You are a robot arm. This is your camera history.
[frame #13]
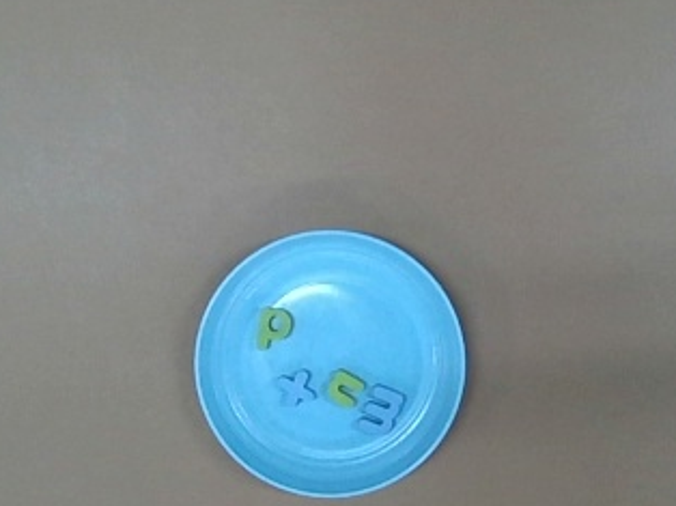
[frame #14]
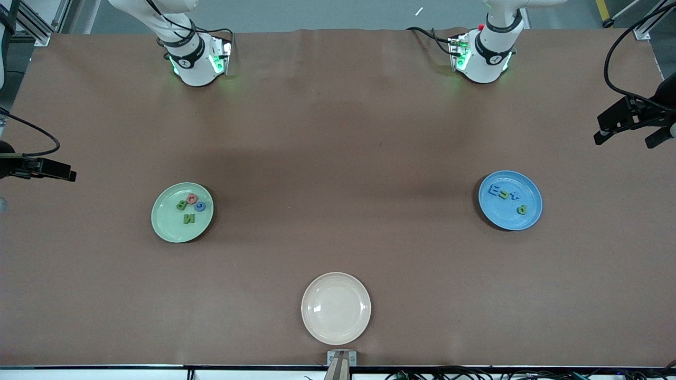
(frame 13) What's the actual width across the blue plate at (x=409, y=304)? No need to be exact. approximately 20cm
